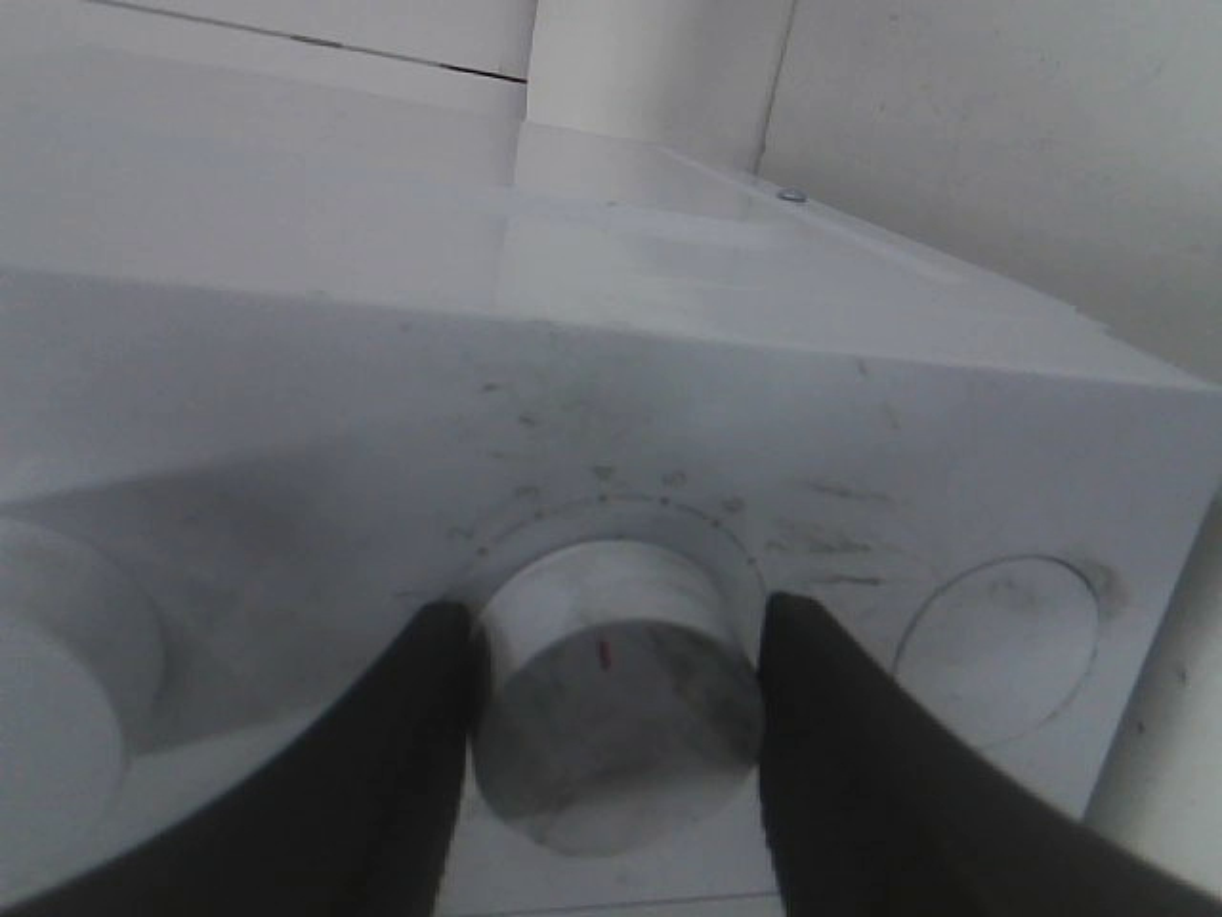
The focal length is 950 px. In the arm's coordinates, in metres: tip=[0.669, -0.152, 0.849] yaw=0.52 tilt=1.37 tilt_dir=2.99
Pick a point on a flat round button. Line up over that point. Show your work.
Flat round button: at (997, 648)
Going straight down, the gripper lands at: (612, 670)
Gap right in the image ≈ -0.010 m, after correcting for the viewing angle (in raw pixels, the point is right of the landing spot)
Gap up in the image ≈ 0.005 m
Image right, in the arm's axes = (cos(yaw), sin(yaw)) = (cos(0.52), sin(0.52)) = (0.868, 0.497)
Image up, in the arm's axes = (-sin(yaw), cos(yaw)) = (-0.497, 0.868)
Move = gap right * image right + gap up * image up = -0.010 * (0.868, 0.497) + 0.005 * (-0.497, 0.868) = (-0.011, -0.001) m
New position = tip + move = (0.669, -0.152) + (-0.011, -0.001) = (0.658, -0.153) m
Length of the move = sqrt((-0.011)^2 + (-0.001)^2) = 0.011 m
Lined up before the move (within 0.02 m)? 0.011 < 0.02, so yes
